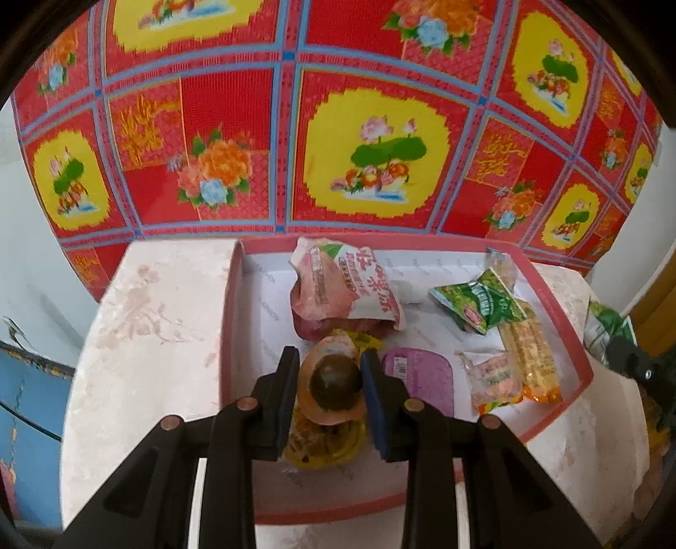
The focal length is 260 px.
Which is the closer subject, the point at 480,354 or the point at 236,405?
the point at 236,405

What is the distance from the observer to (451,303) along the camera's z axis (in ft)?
0.58

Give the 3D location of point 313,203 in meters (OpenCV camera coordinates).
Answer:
(-0.012, -0.070, 0.207)

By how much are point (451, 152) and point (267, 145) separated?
14.6 cm

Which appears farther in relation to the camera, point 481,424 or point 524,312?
point 524,312

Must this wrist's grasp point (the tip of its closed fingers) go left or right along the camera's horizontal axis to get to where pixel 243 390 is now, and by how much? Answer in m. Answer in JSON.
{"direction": "left", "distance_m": 0.047}

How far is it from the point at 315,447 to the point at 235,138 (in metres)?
0.20

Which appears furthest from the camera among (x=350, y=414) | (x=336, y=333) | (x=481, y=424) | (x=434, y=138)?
(x=434, y=138)

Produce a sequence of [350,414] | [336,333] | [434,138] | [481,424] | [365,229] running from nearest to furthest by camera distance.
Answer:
[481,424], [350,414], [336,333], [434,138], [365,229]

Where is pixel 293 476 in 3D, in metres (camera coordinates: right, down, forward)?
(-0.017, 0.097, 0.106)

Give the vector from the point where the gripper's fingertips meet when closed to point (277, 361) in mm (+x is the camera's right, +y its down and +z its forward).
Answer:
(-30, 10, 19)

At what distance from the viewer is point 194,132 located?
144 mm

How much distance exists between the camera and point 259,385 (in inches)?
3.51

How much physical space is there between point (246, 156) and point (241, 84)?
57 mm

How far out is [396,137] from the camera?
0.544 feet

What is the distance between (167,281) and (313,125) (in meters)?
0.16

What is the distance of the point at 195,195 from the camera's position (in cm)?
18.4

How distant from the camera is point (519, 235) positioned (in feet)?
0.81

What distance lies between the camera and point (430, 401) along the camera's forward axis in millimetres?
126

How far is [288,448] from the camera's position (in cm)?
10.1

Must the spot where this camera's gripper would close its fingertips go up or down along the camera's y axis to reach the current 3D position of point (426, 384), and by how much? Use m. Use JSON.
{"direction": "down", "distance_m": 0.020}

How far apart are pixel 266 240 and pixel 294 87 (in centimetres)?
11.0

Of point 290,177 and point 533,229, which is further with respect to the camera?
point 533,229

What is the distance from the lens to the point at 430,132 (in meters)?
0.16

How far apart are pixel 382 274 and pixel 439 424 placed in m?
0.12

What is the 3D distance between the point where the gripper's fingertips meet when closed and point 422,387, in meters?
0.06

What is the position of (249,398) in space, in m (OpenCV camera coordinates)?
(-0.026, 0.038, 0.079)
